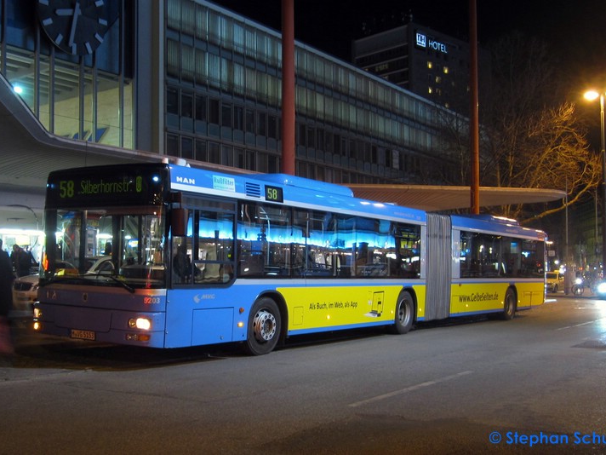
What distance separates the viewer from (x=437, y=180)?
38.9 meters

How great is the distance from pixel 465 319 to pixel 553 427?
576 inches

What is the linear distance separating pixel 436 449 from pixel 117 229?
5.95m

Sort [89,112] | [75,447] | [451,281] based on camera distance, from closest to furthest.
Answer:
[75,447] < [451,281] < [89,112]

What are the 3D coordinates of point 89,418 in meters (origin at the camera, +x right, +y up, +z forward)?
(-2.28, -2.04, 6.57)

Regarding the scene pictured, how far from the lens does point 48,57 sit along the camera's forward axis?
30482 millimetres

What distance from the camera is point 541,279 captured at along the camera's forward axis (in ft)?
73.3

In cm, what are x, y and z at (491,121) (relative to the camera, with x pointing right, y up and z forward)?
(1053, 592, 3482)

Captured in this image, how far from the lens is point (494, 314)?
21.1 metres

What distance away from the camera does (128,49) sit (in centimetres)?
3502

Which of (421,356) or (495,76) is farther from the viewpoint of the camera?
(495,76)

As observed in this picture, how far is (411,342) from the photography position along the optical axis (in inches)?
543

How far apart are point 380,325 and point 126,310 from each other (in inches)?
279

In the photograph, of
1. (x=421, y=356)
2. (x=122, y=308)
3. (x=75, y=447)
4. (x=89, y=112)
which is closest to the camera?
(x=75, y=447)

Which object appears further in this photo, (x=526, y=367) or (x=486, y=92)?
(x=486, y=92)

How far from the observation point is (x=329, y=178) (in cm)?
5590

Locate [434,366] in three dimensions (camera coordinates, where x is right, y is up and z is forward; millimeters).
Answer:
(2166, -2294, 10251)

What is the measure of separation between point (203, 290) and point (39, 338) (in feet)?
14.8

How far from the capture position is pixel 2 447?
5488 mm

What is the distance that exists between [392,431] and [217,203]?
524 centimetres

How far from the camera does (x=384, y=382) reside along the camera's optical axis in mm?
8842

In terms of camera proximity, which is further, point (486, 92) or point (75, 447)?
point (486, 92)

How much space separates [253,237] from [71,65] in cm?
2481
